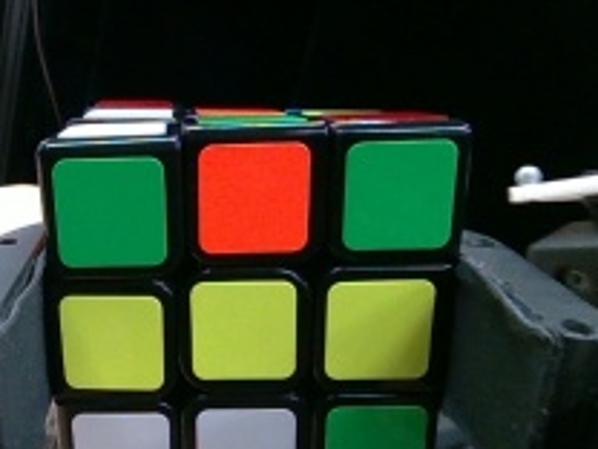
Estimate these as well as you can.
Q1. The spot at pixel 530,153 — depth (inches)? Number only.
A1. 45.5

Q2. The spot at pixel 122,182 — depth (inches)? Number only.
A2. 3.3

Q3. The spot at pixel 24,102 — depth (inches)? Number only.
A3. 57.7

